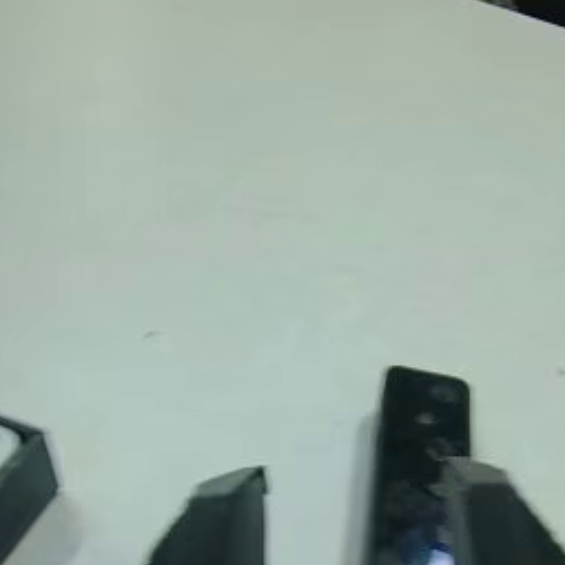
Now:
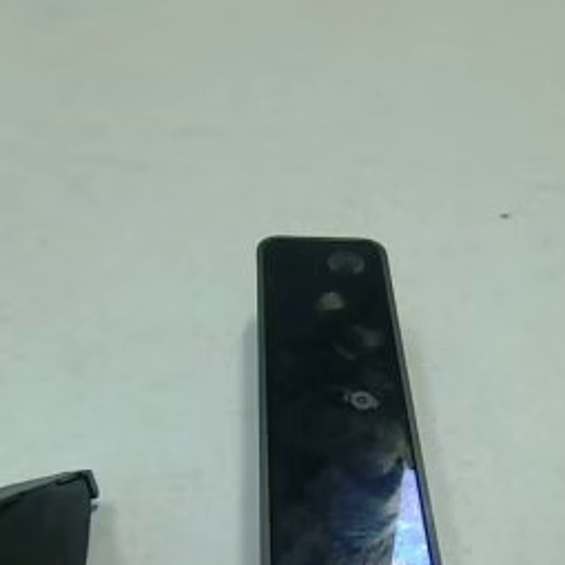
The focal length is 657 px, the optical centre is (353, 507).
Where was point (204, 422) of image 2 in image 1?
[325, 481]
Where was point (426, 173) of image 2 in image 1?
[507, 327]
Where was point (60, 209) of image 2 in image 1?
[242, 309]
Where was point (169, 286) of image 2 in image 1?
[311, 380]
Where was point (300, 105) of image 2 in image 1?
[421, 257]
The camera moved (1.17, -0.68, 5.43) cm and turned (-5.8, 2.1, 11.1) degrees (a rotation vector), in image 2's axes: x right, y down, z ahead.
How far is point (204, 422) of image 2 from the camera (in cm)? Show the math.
Match in image 1: (325, 481)
Lens distortion: small
Corrected for the turn = (325, 481) rotated by (5.8, -2.1, -11.1) degrees = (290, 422)
Disparity in x = 290 - 204 = 86 px
Pixels from centre = 290 - 353 = -63 px
Depth = (focal length * move right - pixels from centre * move ahead) / disparity = (657 * 1.17 - (-63) * 5.43) / 86 = (768.69 - (-342.09)) / 86 = 1110.78 / 86 = 12.9 cm
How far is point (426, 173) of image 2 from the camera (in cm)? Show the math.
Match in image 1: (507, 327)
Lens distortion: small
Corrected for the turn = (507, 327) rotated by (5.8, -2.1, -11.1) degrees = (442, 230)
Disparity in y = 230 - 173 = 57 px
Pixels from centre = 230 - 507 = -277 px
Depth = (focal length * move down - pixels from centre * move ahead) / disparity = (657 * (-0.68) - (-277) * 5.43) / 57 = (-446.76 - (-1504.11)) / 57 = 1057.35 / 57 = 18.5 cm
